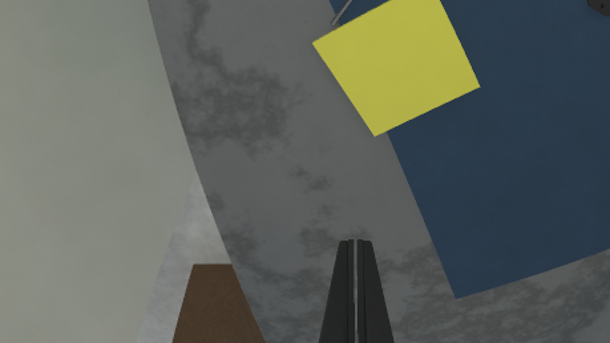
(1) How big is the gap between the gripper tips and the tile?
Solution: roughly 21.4 cm
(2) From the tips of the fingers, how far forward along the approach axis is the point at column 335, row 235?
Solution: 21.5 cm more.
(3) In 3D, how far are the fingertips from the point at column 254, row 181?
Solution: About 27.4 cm.
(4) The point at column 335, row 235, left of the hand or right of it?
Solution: From what I can see, left.
